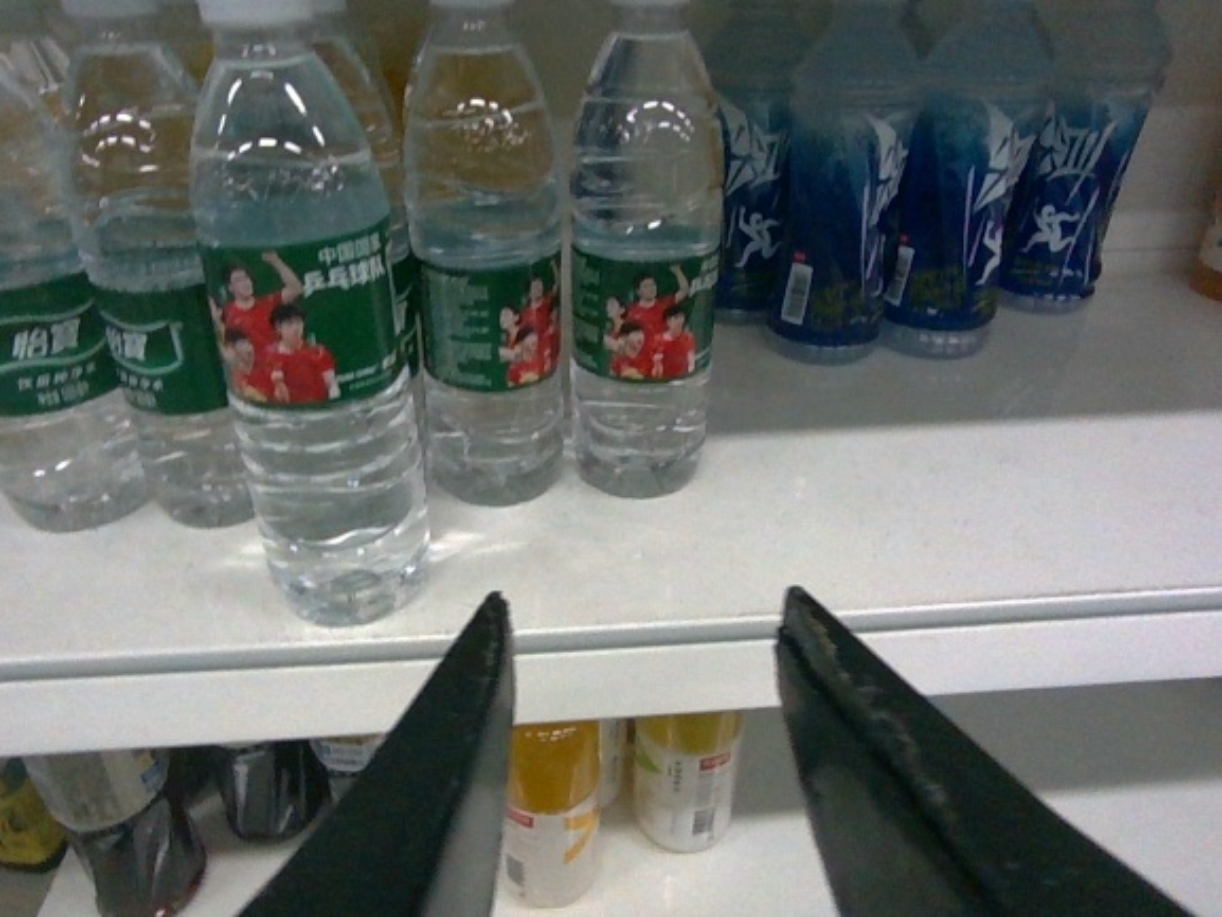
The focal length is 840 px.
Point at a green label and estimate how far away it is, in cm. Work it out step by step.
Pixel: (490, 322)
Endpoints: (425, 329), (559, 321)
Apparent span = √((559 − 425)² + (329 − 321)²) = 134 px
Actual span ≈ 5.5 cm
Depth = focal length × actual span / apparent span = 840 × 5.5 / 134 = 34.5 cm
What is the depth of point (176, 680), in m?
0.30
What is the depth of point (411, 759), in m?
0.07
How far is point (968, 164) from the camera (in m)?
0.46
